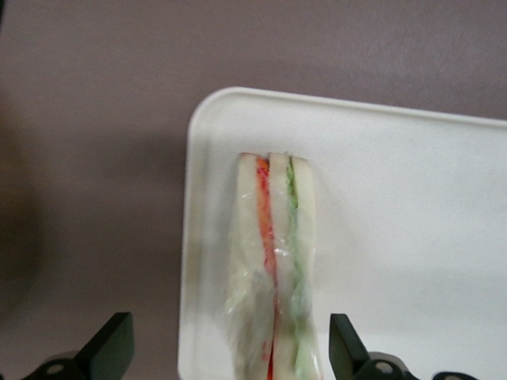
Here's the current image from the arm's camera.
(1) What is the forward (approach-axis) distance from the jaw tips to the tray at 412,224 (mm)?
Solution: Approx. 83 mm.
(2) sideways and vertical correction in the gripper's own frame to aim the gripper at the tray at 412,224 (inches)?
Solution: Go 4.9 in to the right and 1.2 in up.
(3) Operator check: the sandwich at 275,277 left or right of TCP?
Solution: Looks like right.
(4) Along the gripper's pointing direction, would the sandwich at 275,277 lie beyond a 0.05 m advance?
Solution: no
